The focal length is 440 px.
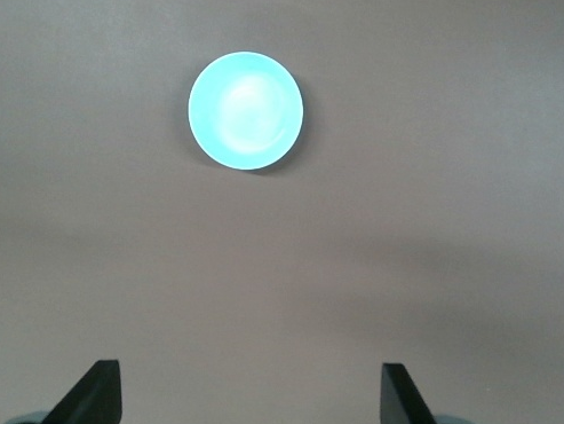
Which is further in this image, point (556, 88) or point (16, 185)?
point (16, 185)

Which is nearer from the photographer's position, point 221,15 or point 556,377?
point 221,15

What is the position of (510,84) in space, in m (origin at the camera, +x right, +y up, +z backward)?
(0.254, 0.141, -0.486)

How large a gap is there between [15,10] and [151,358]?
1.427 ft

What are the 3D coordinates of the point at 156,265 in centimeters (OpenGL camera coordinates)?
(-15.3, -6.4, -53.8)

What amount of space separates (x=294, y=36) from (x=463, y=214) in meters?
0.280

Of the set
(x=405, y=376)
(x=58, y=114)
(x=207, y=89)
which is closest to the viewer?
(x=405, y=376)

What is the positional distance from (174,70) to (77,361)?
383 mm

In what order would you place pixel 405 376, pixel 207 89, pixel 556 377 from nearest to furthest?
pixel 405 376
pixel 207 89
pixel 556 377

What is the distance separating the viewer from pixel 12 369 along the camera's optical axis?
22.41 inches

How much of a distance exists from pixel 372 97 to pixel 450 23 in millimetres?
114

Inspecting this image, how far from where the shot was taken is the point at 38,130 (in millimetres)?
513

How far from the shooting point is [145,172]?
0.518 m

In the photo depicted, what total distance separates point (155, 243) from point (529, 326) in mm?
465

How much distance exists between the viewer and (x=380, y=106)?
0.495 metres

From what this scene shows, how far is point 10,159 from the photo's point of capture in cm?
52.0

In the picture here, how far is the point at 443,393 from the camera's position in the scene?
55.3 cm

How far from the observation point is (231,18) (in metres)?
0.484

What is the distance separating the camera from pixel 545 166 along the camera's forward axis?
19.70 inches

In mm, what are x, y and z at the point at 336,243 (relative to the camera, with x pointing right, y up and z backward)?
(65, -37, -525)

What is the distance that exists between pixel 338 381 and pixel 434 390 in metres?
0.121

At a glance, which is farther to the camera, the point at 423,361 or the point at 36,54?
the point at 423,361

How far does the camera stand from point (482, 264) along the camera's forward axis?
1.715 ft
